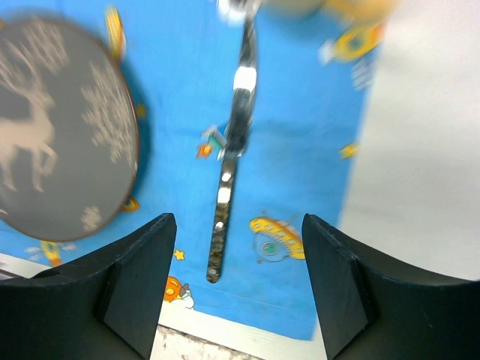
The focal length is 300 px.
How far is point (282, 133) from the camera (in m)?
0.239
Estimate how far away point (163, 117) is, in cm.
25.9
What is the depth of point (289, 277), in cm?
26.0
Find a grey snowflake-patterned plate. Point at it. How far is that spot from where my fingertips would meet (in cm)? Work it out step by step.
Where the fingertips would meet: pixel (237, 220), depth ~ 14.9 cm
Grey snowflake-patterned plate: pixel (69, 131), depth ~ 27.9 cm
Forward = object depth - fingertip depth = 27.9 - 14.9 = 13.0 cm
Right of the fingertips ~ -16.0 cm
Down from the fingertips ~ -6.6 cm
Distance = sqrt(forward**2 + right**2 + down**2) = sqrt(13.0**2 + (-16.0)**2 + (-6.6)**2) = 21.6 cm
